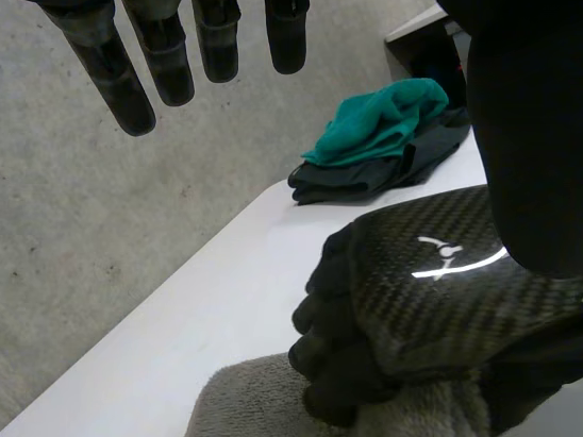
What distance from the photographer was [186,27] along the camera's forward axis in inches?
34.32

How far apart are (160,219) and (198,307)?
0.250 meters

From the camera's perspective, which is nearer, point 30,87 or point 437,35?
point 30,87

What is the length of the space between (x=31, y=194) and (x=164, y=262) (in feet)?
0.779

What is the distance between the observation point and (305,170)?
0.710 m

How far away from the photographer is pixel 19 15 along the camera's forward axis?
0.625 m

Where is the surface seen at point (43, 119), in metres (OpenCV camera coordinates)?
(-0.372, -0.148, 0.628)

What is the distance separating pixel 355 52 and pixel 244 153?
2.415ft

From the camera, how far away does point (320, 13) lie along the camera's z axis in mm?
1302

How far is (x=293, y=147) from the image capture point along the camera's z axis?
1094 mm

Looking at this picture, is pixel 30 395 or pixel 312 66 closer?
pixel 30 395

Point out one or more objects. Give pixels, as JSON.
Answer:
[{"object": "towel", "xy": [267, 421]}]

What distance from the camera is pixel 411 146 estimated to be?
1.860 feet

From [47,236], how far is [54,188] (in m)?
0.073

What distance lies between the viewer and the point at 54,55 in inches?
25.81

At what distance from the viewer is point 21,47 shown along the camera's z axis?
0.621 meters

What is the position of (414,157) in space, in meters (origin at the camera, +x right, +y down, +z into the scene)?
(0.167, -0.083, 0.566)

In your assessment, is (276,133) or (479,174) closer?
(479,174)
